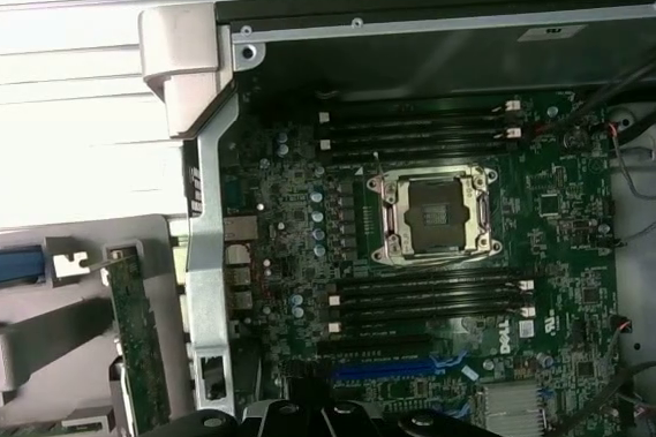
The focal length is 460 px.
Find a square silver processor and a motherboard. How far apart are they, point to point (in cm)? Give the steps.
Square silver processor: at (434, 209), depth ≈ 35.1 cm
Motherboard: at (421, 255), depth ≈ 35.2 cm
Offset in the image plane ≈ 3.7 cm
Depth offset = 35.2 - 35.1 = 0.1 cm
Distance = √(offset in the image plane² + depth offset²) = √(3.7² + 0.1²) = 3.7 cm
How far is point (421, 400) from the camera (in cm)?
35.8
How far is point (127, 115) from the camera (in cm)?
36.9
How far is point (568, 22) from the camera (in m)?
0.207
